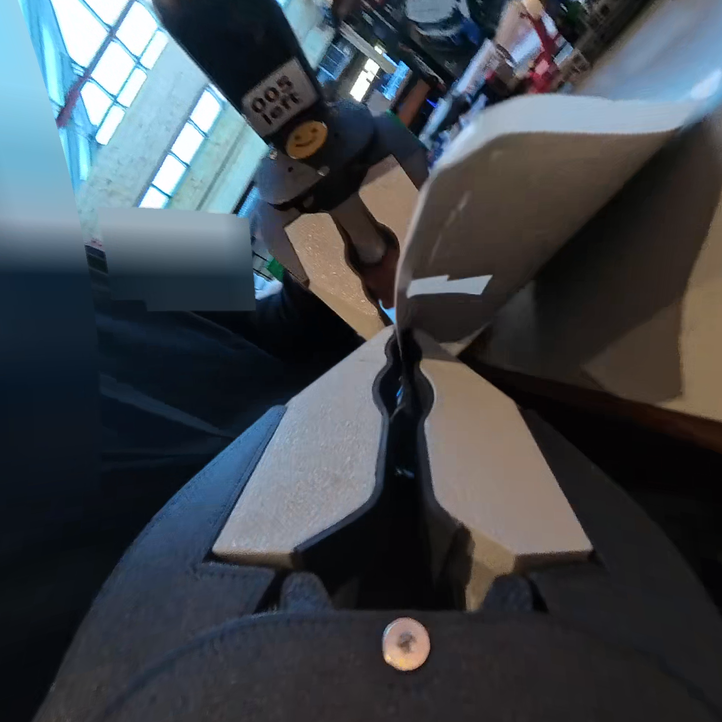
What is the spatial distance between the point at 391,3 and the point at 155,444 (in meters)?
0.983

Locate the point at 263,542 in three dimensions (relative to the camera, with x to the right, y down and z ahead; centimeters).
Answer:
(-1.6, 3.0, 6.7)

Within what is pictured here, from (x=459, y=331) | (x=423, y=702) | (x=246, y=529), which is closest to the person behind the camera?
(x=423, y=702)

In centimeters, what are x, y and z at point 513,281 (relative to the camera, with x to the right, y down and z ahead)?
(5.6, -2.9, 14.0)

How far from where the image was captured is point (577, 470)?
0.074m

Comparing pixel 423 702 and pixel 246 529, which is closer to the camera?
pixel 423 702

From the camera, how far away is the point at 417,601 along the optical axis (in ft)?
0.653

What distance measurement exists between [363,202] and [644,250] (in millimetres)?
124

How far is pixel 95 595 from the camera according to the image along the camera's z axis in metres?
0.199

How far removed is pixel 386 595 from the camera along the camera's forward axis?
0.211 m

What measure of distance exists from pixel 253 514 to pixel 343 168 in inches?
7.22

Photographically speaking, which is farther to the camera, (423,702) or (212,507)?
(212,507)

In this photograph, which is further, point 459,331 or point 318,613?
point 459,331

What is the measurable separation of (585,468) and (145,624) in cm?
7.8

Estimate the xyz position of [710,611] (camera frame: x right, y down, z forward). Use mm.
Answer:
(50, 36, 51)

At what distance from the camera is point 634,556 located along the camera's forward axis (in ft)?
0.193

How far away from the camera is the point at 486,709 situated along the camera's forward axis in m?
0.042

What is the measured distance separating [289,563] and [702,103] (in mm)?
206

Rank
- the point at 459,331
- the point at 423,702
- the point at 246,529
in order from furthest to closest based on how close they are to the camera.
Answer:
the point at 459,331
the point at 246,529
the point at 423,702

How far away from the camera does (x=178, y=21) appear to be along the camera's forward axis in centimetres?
16.6

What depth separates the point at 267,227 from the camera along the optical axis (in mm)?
221

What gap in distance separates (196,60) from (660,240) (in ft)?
0.652

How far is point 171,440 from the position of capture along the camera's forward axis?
0.278m
